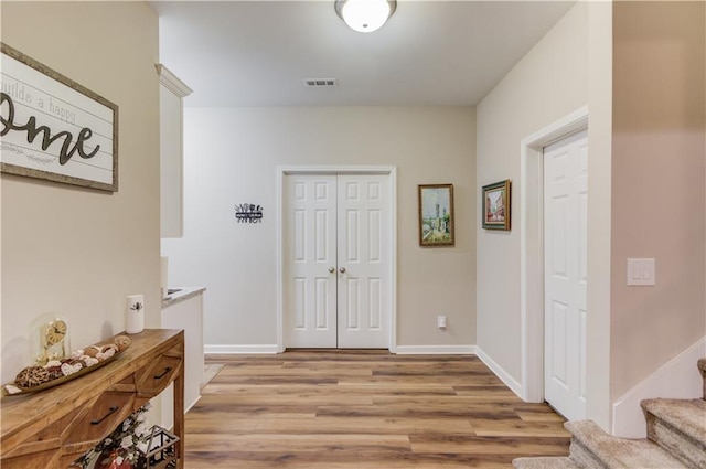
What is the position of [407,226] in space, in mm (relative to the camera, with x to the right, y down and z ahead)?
(597, -84, 3580)

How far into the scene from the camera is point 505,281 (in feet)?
9.46

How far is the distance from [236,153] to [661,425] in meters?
3.78

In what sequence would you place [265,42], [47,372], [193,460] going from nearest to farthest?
[47,372]
[193,460]
[265,42]

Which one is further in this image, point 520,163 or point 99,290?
point 520,163

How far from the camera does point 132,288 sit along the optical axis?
5.89 feet

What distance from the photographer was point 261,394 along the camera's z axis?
8.79 feet

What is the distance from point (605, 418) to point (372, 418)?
1381 mm

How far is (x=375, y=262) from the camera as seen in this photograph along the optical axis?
145 inches

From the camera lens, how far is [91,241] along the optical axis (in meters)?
1.51

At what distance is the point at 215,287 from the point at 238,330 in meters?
0.53

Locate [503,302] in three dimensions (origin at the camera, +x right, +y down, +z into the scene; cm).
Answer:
(135, 61, 293)

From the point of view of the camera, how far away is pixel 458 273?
11.7 ft

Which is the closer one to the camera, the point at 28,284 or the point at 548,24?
the point at 28,284

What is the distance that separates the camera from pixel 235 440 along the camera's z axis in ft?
6.84

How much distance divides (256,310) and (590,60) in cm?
343

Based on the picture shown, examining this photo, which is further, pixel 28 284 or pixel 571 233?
pixel 571 233

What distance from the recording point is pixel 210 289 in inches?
141

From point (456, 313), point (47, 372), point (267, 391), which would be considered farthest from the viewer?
point (456, 313)

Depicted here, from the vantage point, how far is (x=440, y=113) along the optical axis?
11.7ft

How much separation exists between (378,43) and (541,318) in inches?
93.7

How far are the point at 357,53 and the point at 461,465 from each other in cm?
280

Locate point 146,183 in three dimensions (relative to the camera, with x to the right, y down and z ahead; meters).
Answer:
(-1.21, -0.30, 1.91)
